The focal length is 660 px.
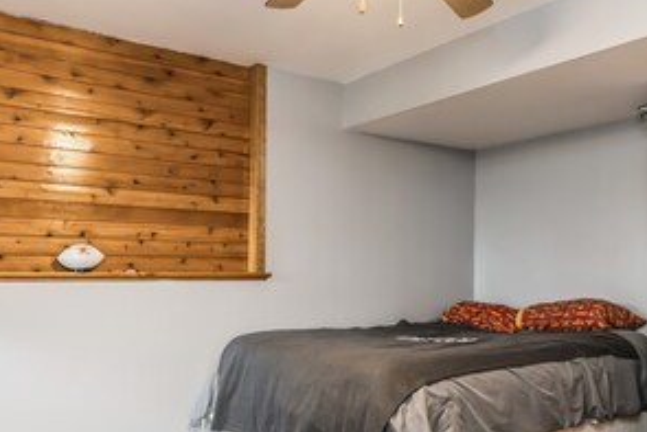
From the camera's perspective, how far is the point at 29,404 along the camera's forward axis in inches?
122

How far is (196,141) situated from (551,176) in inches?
89.1

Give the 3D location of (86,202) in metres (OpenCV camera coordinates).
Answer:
(-1.17, -0.05, 3.42)

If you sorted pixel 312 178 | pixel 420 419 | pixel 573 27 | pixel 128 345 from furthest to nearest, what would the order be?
pixel 312 178 → pixel 128 345 → pixel 573 27 → pixel 420 419

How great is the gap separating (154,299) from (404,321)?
168 cm

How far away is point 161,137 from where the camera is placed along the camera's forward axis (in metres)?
3.67

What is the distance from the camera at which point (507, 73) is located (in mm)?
3017

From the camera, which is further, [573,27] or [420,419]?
[573,27]

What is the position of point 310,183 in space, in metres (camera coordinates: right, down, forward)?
(-0.07, -0.19, 4.05)

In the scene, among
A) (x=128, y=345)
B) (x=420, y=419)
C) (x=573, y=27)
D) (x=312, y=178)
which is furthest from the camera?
(x=312, y=178)

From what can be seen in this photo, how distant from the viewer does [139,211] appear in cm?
357

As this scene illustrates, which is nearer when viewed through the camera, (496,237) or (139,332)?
(139,332)

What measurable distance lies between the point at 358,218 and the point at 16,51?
2.05 m

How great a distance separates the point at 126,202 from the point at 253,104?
0.93 metres

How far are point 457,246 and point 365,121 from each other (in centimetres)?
128

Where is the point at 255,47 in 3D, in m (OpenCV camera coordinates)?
(-0.34, -0.88, 3.61)

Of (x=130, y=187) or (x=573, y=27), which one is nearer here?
(x=573, y=27)

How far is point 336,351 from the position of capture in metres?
2.76

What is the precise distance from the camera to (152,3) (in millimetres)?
3083

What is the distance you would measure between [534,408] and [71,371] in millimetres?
2152

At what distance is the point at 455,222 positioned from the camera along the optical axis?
15.5ft

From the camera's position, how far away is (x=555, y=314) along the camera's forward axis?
11.7 feet

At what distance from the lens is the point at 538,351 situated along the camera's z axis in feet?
9.18
